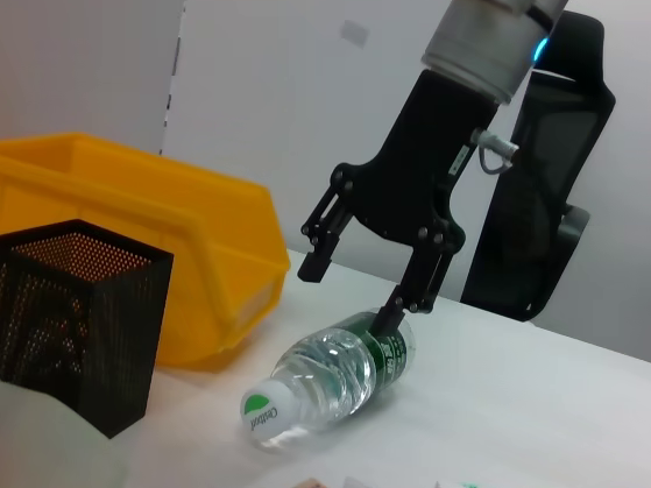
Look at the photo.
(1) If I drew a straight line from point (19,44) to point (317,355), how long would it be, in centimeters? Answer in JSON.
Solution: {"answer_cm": 37.5}
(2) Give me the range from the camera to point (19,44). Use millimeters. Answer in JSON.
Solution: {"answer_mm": 598}
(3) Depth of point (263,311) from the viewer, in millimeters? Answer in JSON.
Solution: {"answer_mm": 564}
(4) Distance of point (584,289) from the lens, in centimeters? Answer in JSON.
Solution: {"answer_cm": 263.8}
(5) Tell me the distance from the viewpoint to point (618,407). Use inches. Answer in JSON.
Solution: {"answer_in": 24.6}
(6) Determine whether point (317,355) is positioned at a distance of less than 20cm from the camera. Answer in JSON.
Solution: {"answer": false}
